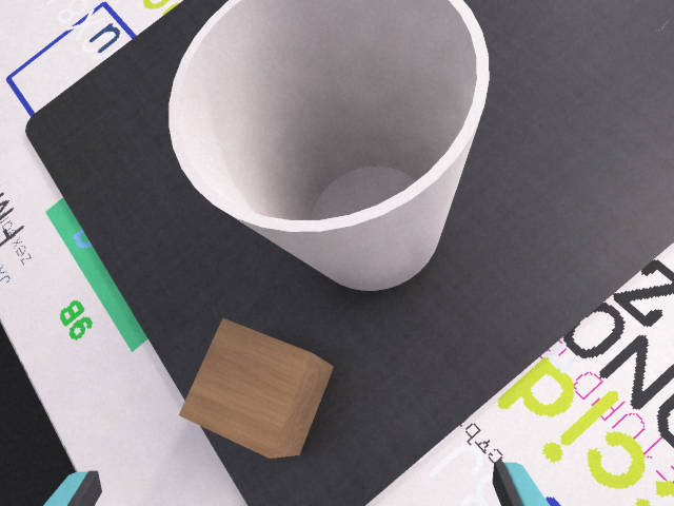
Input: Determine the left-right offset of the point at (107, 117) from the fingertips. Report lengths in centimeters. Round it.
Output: Approximately 12 cm to the left.
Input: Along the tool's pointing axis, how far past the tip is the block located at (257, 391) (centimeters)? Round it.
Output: It's 6 cm.
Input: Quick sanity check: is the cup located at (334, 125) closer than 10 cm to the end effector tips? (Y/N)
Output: N
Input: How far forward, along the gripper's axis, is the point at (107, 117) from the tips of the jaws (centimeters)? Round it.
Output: 21 cm forward.
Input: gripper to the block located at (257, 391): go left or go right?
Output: I'd say left.
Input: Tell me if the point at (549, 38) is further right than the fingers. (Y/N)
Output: Y
